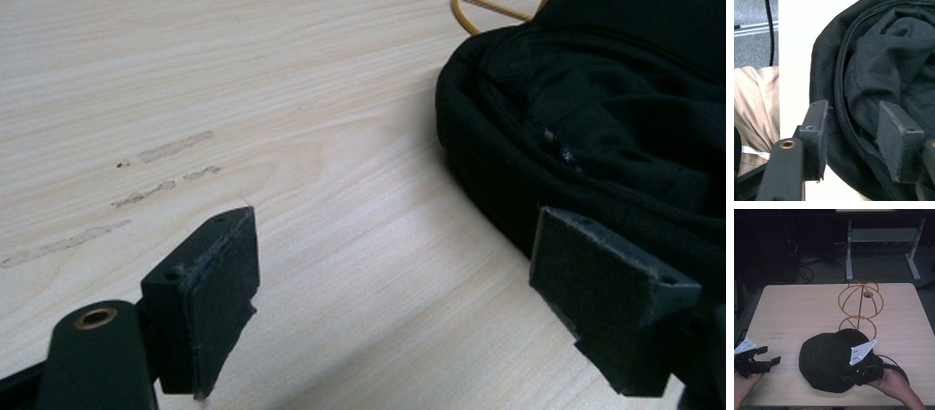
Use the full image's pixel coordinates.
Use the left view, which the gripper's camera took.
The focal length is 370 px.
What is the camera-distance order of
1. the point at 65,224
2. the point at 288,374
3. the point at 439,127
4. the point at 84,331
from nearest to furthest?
the point at 84,331 → the point at 288,374 → the point at 65,224 → the point at 439,127

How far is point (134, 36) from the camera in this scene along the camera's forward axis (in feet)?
0.83

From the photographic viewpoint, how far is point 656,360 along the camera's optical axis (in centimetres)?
6.6

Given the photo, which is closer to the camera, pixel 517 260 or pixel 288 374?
pixel 288 374

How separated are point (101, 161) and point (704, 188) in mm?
300

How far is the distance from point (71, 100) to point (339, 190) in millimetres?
163

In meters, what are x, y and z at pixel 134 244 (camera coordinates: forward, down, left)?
(0.167, 0.018, 0.104)

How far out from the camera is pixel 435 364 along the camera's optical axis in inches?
6.15

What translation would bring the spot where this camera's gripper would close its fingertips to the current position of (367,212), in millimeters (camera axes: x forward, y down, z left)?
(84, -4, 7)

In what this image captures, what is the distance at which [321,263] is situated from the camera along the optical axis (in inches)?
6.92

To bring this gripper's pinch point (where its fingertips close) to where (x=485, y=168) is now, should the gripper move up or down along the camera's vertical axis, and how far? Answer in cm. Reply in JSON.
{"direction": "up", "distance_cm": 2.7}

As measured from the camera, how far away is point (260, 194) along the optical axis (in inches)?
7.64

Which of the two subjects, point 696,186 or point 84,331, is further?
point 696,186

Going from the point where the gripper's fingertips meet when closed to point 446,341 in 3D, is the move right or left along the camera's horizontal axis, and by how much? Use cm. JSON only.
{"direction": "right", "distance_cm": 2.7}

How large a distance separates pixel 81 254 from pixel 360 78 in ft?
0.64

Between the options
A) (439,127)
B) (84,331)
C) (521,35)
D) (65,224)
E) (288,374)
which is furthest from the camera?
(521,35)

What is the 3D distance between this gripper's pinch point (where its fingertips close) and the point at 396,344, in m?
0.07

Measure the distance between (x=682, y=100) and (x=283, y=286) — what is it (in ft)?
0.73

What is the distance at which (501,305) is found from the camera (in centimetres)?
17.7

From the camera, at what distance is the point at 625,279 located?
0.224 ft

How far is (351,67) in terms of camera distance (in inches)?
10.65

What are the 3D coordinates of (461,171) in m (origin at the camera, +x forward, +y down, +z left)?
(0.211, -0.019, -0.056)

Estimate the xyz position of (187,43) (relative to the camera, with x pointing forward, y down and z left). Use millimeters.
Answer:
(258, -113, 123)

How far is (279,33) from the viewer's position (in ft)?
0.92

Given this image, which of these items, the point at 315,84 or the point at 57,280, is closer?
the point at 57,280

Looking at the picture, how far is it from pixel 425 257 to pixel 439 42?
20.7 centimetres

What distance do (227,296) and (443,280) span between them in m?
0.12
